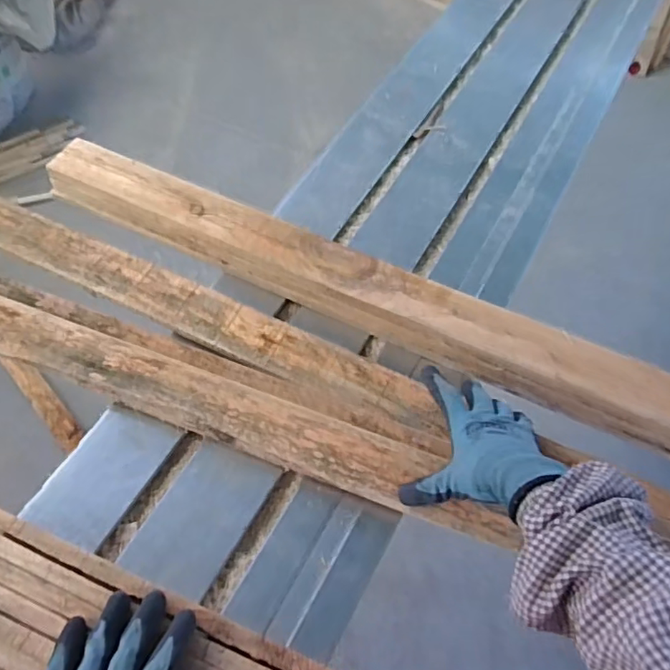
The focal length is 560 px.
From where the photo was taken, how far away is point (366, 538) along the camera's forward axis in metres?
0.524

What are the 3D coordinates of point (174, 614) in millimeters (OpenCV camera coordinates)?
(-123, 213, 411)

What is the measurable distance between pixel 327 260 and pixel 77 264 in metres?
0.291

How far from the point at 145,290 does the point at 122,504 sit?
0.239m

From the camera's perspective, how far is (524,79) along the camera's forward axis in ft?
2.978

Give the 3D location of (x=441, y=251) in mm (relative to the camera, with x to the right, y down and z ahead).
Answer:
(132, -104, 719)

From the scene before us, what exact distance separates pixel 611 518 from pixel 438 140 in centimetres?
59.5

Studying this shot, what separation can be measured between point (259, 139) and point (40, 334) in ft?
4.581

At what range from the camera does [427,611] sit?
3.855 ft

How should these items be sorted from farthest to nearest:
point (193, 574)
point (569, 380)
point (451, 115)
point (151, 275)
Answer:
point (451, 115) > point (151, 275) > point (569, 380) > point (193, 574)

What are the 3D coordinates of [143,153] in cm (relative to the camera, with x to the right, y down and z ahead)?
(-61.6, -57.8, 180.7)

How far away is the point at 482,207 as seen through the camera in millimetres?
752

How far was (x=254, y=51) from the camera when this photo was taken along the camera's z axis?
6.613 ft

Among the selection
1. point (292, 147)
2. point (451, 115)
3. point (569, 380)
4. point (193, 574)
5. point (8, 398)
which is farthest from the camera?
point (292, 147)

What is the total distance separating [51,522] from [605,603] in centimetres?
45.9

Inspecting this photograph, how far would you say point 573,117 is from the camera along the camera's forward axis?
855 millimetres

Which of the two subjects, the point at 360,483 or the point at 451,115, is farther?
the point at 451,115

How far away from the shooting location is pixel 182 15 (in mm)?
2148

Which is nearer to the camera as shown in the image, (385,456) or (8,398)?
(385,456)

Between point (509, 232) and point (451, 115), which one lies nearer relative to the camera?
point (509, 232)

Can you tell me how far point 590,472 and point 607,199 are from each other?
1.676m

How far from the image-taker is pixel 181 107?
6.197 feet

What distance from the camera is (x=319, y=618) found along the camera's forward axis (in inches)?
18.93
